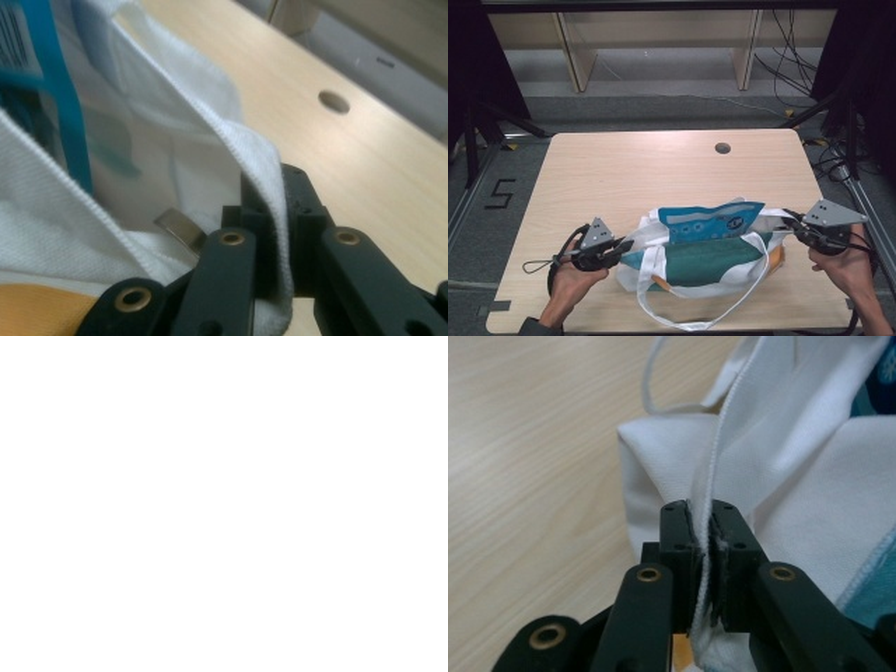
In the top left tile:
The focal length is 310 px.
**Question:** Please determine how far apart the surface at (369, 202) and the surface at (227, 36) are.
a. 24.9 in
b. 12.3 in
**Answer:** b

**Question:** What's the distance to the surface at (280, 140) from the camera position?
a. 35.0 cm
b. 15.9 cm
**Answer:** a

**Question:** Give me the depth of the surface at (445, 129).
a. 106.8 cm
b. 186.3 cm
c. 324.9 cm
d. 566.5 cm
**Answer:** b

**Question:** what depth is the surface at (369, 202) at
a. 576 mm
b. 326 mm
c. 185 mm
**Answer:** b

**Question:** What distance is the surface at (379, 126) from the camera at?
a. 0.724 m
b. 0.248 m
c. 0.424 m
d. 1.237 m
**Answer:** c

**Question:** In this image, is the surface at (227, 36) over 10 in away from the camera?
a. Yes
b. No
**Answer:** a

